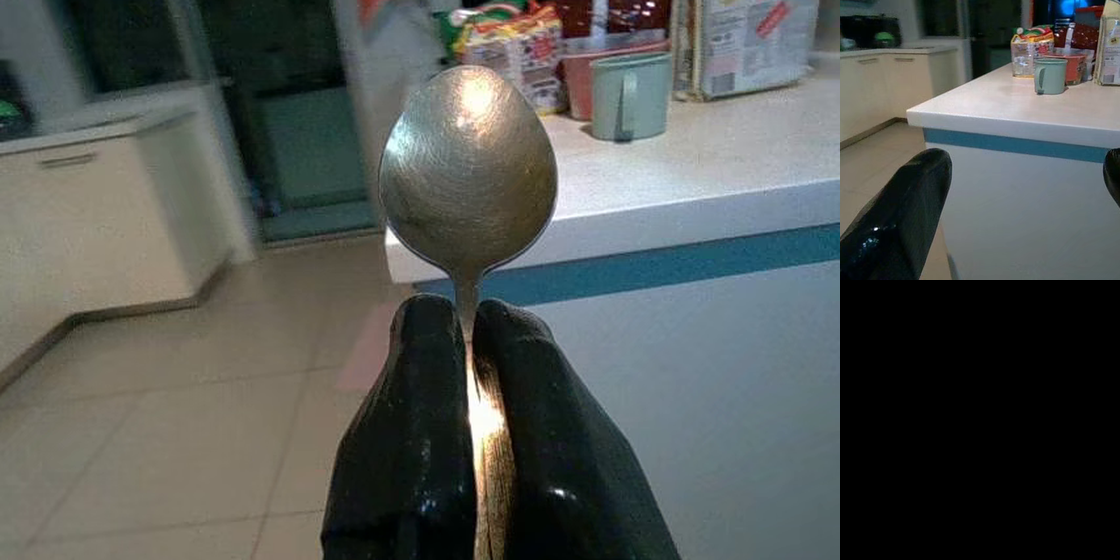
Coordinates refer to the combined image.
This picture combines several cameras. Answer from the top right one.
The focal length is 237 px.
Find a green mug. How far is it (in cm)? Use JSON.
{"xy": [1049, 74], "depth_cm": 55.7}
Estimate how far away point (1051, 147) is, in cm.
41.3
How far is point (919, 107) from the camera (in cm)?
48.7
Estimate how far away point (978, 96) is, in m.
0.57
